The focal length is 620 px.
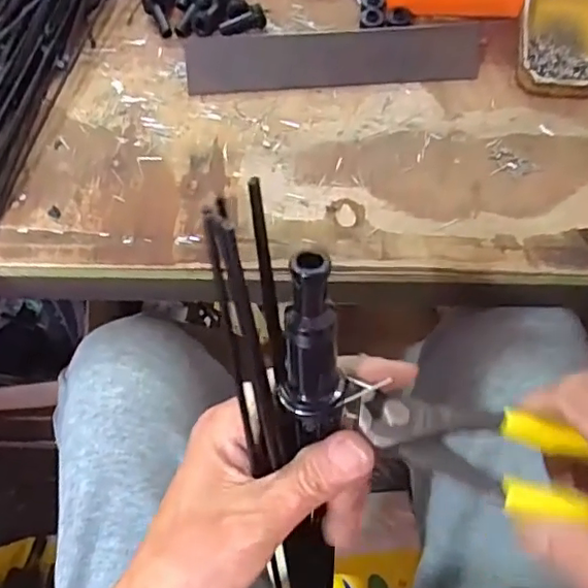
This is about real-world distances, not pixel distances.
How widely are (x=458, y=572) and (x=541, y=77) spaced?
1.139 ft

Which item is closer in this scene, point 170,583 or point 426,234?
point 170,583

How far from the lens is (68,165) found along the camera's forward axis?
0.440 meters

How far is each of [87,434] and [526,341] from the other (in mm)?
297

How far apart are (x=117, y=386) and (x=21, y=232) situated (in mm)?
122

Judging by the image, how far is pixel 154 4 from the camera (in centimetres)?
49.3

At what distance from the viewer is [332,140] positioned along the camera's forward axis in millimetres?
443

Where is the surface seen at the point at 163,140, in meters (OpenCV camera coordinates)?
(-0.094, -0.111, 0.445)

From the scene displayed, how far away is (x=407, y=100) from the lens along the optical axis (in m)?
0.455

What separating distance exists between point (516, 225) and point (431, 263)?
64 mm

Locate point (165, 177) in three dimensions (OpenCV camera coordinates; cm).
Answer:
(-9.0, -8.1, 43.2)

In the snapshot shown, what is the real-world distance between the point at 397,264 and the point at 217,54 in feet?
0.690

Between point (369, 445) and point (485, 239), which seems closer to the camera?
point (369, 445)

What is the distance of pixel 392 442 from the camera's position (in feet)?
0.748

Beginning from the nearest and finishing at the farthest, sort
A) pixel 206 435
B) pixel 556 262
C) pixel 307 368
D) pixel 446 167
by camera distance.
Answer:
pixel 307 368, pixel 206 435, pixel 556 262, pixel 446 167

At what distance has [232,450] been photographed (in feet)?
0.841

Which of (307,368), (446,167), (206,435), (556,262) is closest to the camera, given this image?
(307,368)

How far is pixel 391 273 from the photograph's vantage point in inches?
15.70

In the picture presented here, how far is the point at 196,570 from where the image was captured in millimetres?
236

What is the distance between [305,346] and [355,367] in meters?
0.039

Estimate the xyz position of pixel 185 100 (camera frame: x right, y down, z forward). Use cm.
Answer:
(-8.1, -14.5, 46.1)

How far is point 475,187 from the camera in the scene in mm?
422
